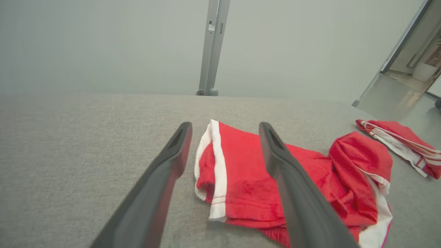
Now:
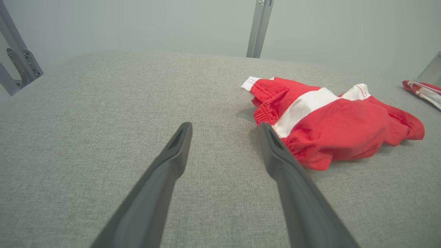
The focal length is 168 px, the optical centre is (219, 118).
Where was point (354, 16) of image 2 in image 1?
[302, 46]
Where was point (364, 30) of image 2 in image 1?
[312, 58]
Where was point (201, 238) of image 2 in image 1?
out of view
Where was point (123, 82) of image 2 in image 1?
out of view
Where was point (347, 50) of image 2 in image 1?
[297, 77]
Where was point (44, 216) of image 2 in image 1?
out of view
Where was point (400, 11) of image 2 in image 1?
[342, 41]
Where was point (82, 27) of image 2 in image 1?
out of view
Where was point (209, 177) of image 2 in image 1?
out of view
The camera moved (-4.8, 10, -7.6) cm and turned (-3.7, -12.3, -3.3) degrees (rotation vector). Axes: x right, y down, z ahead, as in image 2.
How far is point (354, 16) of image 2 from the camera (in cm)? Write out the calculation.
In image 1: (302, 46)
Lens distortion: too large to triangulate
Estimated depth ≈ 68.2 cm
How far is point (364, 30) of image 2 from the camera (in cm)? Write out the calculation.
In image 1: (312, 58)
Lens distortion: too large to triangulate
Estimated depth ≈ 71.8 cm
